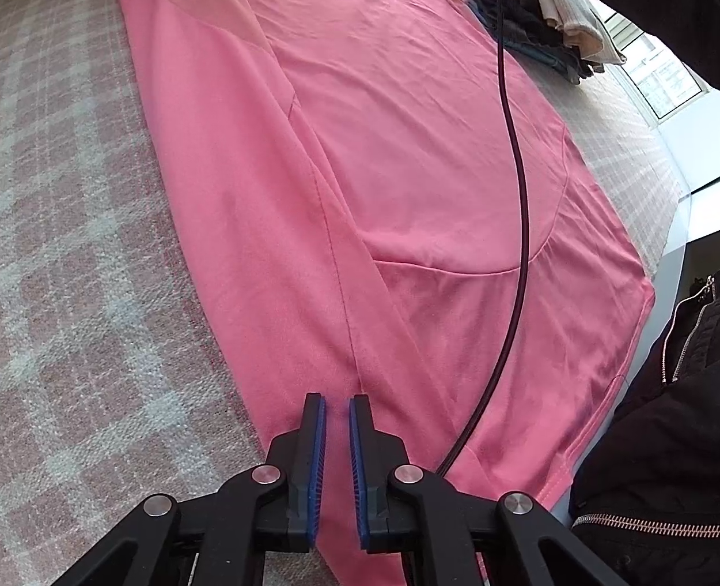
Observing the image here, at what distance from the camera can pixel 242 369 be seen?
0.406 ft

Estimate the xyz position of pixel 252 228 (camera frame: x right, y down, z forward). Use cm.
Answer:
(-4.3, -2.6, 13.7)

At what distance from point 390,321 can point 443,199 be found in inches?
3.59

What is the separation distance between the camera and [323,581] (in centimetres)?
10.6

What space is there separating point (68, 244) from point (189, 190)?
0.057 meters

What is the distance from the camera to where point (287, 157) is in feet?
0.492

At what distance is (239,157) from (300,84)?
76 millimetres

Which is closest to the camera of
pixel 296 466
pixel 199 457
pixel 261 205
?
pixel 296 466

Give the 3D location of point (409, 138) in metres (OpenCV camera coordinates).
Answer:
(0.031, -0.095, 0.202)

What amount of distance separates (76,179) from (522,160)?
0.290 metres

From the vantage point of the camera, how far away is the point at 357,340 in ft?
0.448

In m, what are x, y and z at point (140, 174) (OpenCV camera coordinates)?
(-0.095, -0.053, 0.128)

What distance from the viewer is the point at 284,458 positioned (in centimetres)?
8.5

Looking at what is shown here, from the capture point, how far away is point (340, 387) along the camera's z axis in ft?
0.425

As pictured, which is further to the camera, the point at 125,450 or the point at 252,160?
the point at 252,160

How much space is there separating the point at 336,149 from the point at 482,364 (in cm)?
13.4

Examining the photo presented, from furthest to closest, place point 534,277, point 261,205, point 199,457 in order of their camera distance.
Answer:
1. point 534,277
2. point 261,205
3. point 199,457

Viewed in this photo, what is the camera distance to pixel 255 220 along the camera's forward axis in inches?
5.46

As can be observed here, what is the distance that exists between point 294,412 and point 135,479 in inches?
2.58

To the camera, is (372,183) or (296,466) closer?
(296,466)

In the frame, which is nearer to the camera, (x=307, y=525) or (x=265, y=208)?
(x=307, y=525)

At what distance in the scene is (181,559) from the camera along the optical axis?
0.053 metres

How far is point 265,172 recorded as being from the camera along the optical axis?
14.6cm
